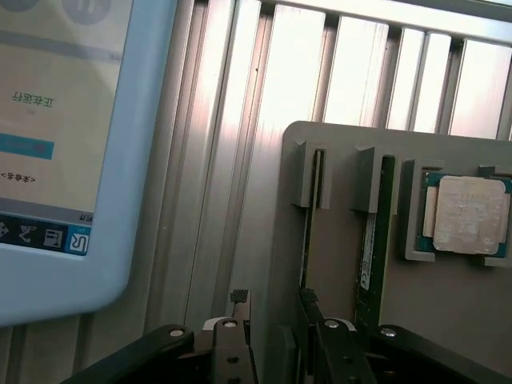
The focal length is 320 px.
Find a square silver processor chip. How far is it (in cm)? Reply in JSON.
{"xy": [472, 212], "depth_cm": 17.5}
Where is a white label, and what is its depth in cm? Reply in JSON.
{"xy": [370, 220], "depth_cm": 17.4}
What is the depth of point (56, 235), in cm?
15.4
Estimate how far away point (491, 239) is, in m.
0.177
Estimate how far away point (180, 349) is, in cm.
9.1
